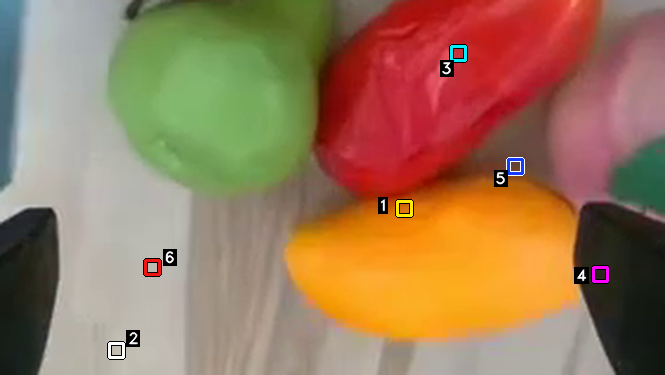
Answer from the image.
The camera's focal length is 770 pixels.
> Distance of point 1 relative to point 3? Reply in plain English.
The distance of point 3 from point 1 is about 5.8 cm.
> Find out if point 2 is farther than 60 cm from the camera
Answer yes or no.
no
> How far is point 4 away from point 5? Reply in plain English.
Point 4 and point 5 are 19.9 cm apart.
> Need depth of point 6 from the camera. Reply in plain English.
In this image, the depth of point 6 is roughly 31.5 cm.
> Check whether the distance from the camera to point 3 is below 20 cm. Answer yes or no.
no
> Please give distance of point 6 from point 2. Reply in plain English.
The vector from point 6 to point 2 has a length of 4.2 cm.
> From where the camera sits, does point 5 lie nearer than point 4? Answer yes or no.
no
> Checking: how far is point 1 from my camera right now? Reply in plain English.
Point 1 is at a depth of 27.0 cm.
